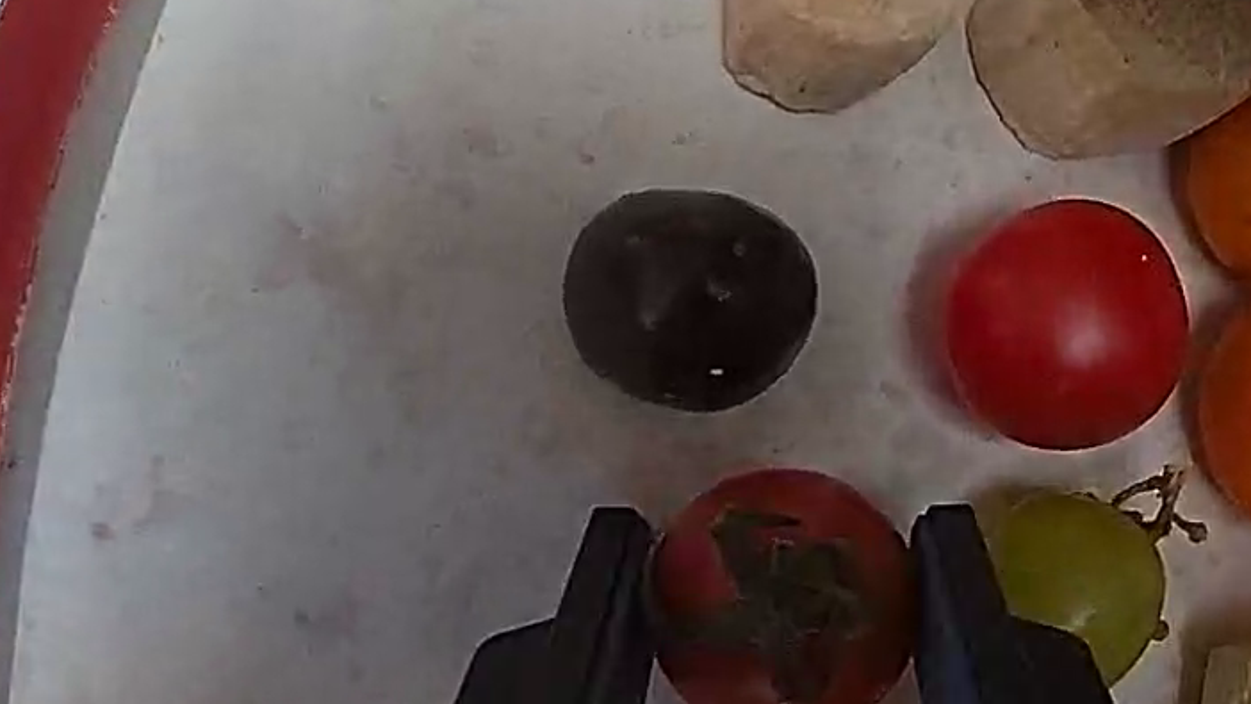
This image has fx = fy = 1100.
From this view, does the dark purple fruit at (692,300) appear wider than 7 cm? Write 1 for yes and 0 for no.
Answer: 0
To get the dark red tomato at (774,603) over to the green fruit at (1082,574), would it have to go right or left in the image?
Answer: right
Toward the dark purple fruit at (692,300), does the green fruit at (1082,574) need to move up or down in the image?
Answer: up
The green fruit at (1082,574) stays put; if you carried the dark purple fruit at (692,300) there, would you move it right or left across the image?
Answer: right
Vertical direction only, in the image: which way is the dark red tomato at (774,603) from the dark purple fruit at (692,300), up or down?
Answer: down
